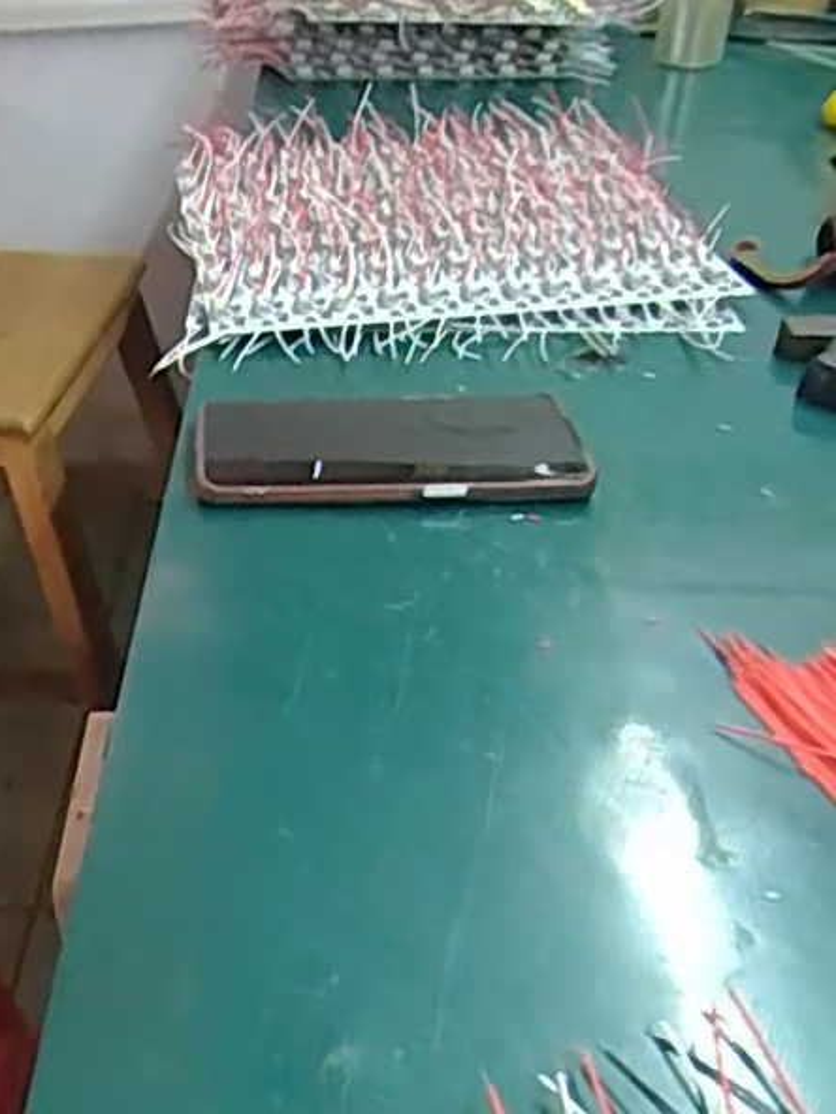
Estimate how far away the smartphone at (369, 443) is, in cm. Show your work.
Edge pixels: (191, 458), (586, 450)
Real span across the line of sight: about 17.0 cm
Apparent span = sqrt((586 - 191)^2 + (458 - 450)^2) = 395 px
Focal length: about 1120 px
Depth = focal length * real span / apparent span = 1120 * 17.0 / 395 = 48.2 cm
